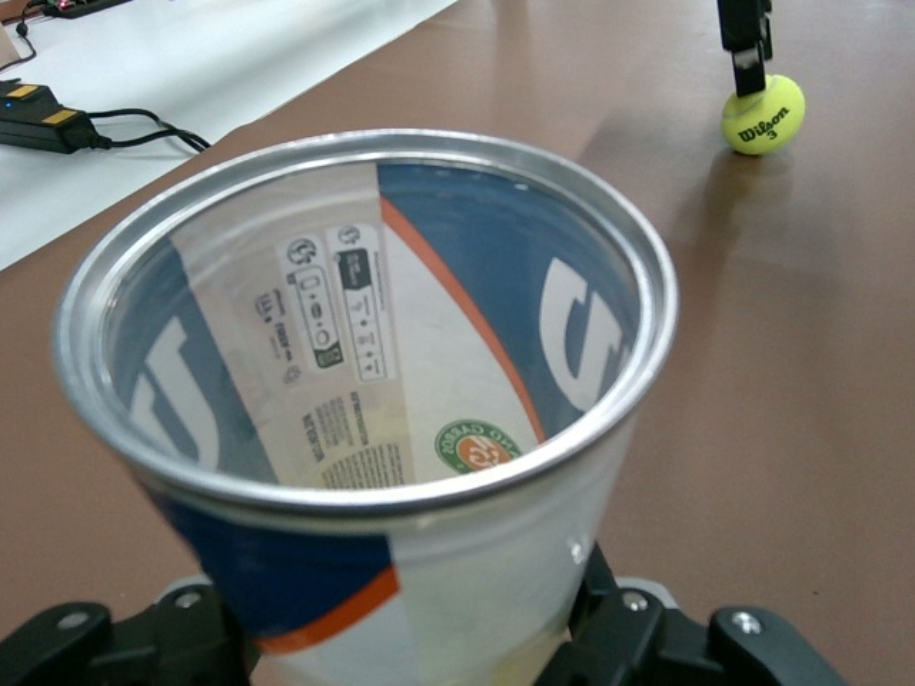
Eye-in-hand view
Are the gripper fingertips closer than 8 cm to the can seen at (372,386)? -> yes
